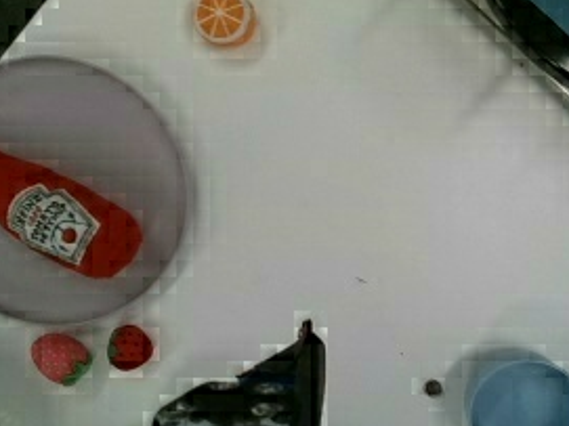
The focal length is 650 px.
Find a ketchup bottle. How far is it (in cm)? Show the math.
Pixel: (74, 227)
Edge pixels: (6, 228), (39, 167)
Size in pixels = √((39 − 6)² + (228 − 167)²) = 69 px
Real size ≈ 5.7 cm
Distance = focal length × real size ÷ size in pixels = 650 × 5.7 ÷ 69 = 53.7 cm
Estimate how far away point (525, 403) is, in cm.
57.9
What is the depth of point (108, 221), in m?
0.546
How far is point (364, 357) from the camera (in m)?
0.594
